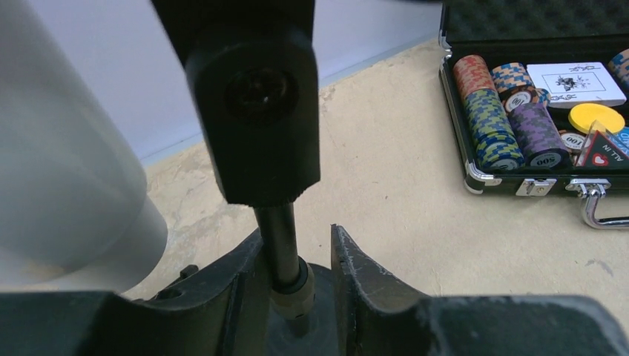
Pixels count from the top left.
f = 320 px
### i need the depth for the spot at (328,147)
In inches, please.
15.5 inches

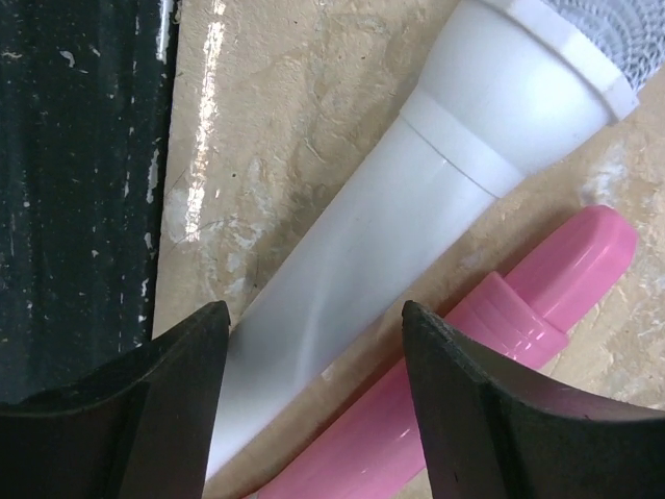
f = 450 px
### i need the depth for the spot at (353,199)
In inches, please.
4.8 inches

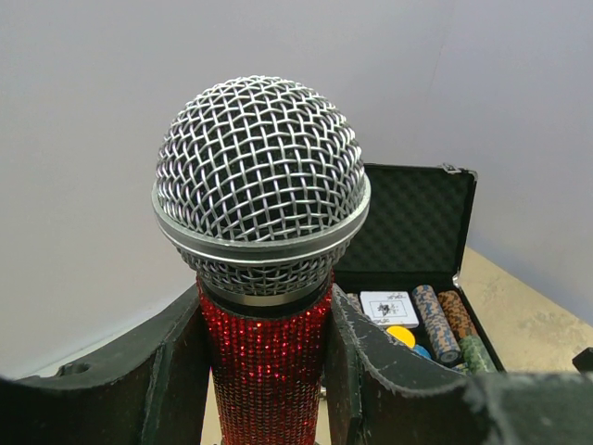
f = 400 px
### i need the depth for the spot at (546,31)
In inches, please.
26.5 inches

